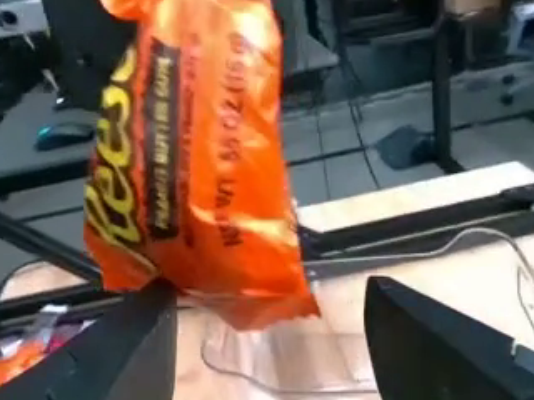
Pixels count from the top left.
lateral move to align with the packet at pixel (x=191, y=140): 17 mm to the left
